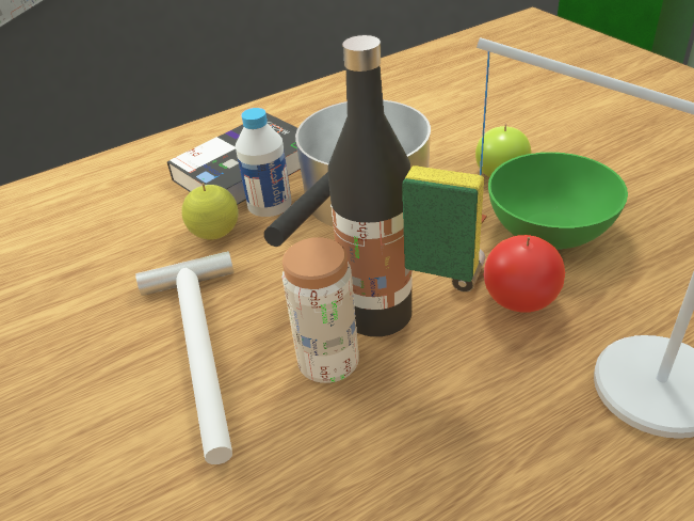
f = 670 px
farther one between the hammer near (197, 343) and the jar near (321, 309): The hammer
true distance the surface at (660, 332) to the jar near (321, 309): 35.4 cm
estimated 3D distance, the hammer near (197, 343) to the bottle near (370, 196): 24.1 cm
depth offset the surface at (660, 332) relative to the bottle near (370, 196): 9.1 cm
the surface at (31, 299) depth estimate: 79.7 cm
the surface at (381, 294) observed depth: 67.0 cm
the surface at (14, 226) distance from the surface at (339, 372): 54.2 cm
the surface at (615, 363) distance from viewpoint: 64.2 cm
